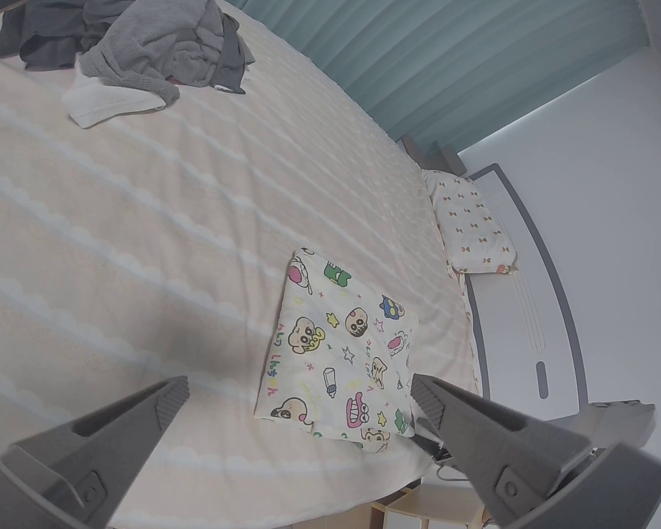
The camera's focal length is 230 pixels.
Between pixel [201, 190] and pixel [270, 123], how much farther out is the latter?
Answer:
169 mm
I'm wondering how far pixel [210, 200] is from pixel [270, 123].
Answer:
275 mm
hey which is further back, pixel [210, 200] or pixel [206, 465]
Answer:
pixel [210, 200]
Which is closer to the camera if you compare pixel [309, 184] and pixel [362, 365]?
Answer:
pixel [362, 365]
